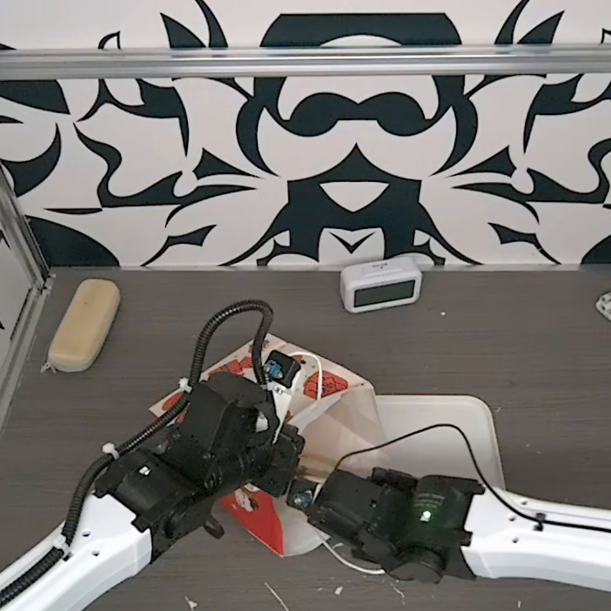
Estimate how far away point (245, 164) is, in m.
1.115
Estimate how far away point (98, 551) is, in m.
0.499
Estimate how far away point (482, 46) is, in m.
0.953
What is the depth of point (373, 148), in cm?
108.9
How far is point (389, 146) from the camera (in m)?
1.086
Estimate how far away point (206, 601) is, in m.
0.854
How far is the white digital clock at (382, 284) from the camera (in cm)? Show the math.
Opposite edges: (339, 291), (425, 278)
Real size ≈ 15.2 cm
Size in pixels = sqrt((425 - 339)^2 + (291 - 278)^2) = 87 px
Focal length ≈ 660 px
Depth = focal length * real size / size in pixels = 660 * 15.2 / 87 = 115.3 cm
